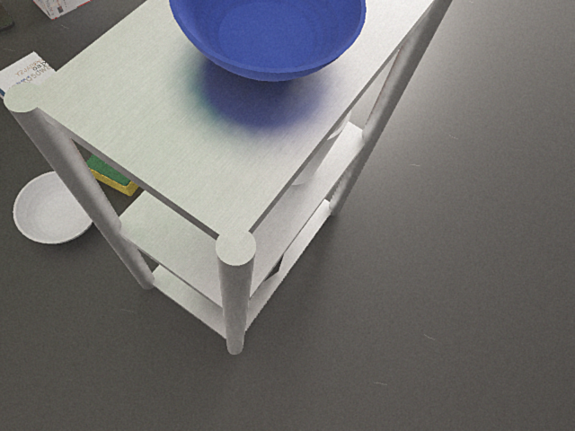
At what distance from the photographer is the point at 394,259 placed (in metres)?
0.666

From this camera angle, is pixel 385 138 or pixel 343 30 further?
pixel 385 138

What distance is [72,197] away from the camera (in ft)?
2.114

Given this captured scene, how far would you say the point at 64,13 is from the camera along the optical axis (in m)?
0.784

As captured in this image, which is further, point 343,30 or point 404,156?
point 404,156

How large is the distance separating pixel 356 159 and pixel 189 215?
336 mm

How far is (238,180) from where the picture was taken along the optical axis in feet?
0.800

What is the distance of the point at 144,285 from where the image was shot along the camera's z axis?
23.20 inches

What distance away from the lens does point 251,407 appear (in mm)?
562

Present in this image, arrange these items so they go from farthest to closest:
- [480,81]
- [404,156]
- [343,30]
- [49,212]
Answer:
[480,81], [404,156], [49,212], [343,30]

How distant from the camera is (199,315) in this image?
58.7cm

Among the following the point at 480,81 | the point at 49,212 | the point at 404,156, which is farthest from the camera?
the point at 480,81

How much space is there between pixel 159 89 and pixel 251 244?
4.41 inches

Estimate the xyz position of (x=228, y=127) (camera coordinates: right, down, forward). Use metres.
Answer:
(-0.034, -0.052, 0.257)

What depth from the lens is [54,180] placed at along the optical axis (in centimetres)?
63.4

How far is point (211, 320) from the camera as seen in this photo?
0.587m

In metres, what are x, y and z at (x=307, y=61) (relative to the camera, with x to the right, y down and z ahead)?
(0.013, -0.096, 0.276)

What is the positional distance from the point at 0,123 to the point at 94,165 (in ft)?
0.630

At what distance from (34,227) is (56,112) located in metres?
0.432

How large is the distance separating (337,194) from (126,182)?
30.1 cm

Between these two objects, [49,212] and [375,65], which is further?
[49,212]

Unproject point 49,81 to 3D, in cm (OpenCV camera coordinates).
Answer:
(-13.8, -7.8, 25.6)

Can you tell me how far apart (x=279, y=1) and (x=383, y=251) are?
44.9 cm
